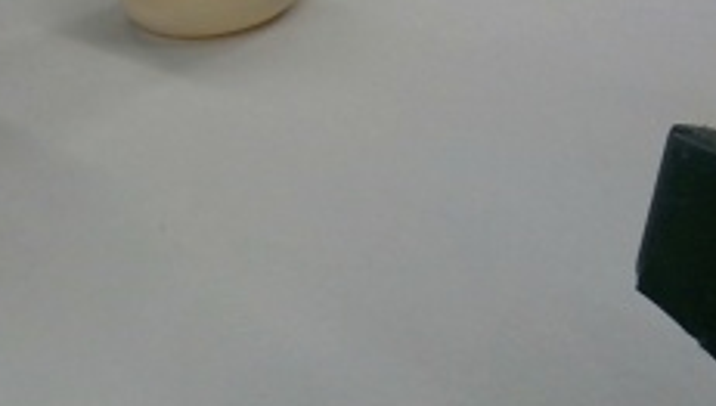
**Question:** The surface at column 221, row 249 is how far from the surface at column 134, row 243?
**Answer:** 30 millimetres

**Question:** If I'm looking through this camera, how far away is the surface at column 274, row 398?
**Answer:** 172 millimetres

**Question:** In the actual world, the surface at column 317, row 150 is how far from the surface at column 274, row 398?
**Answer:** 110 millimetres

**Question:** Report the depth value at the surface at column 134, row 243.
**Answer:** 218 millimetres

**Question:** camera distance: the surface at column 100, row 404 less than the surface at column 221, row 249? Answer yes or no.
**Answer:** Yes

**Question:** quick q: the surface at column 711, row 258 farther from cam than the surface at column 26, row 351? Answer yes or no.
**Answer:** No

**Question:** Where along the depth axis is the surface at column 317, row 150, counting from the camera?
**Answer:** 257 millimetres

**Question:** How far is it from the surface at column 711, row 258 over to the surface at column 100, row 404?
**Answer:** 143 millimetres

